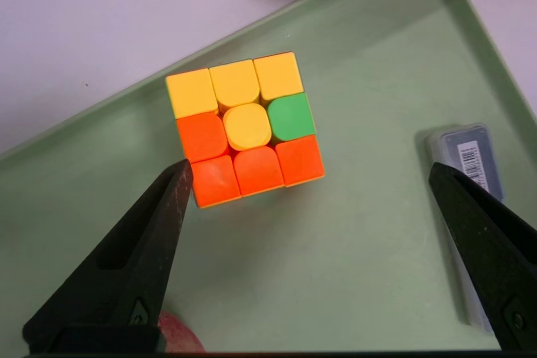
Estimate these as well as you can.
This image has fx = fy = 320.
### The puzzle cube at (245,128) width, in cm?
5.6

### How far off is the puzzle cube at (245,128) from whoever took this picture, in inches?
5.2

